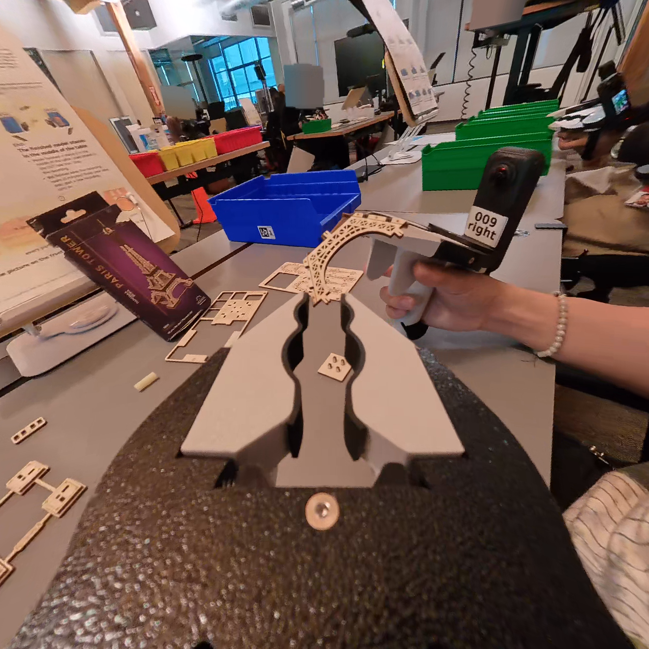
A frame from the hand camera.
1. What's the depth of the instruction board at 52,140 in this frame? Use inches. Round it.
14 inches
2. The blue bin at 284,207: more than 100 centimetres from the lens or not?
no
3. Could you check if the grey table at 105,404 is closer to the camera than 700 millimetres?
yes
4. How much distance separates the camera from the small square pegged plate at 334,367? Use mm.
313 millimetres
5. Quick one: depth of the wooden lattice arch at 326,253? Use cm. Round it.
18 centimetres
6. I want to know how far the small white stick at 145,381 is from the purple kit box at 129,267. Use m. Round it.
0.16 metres
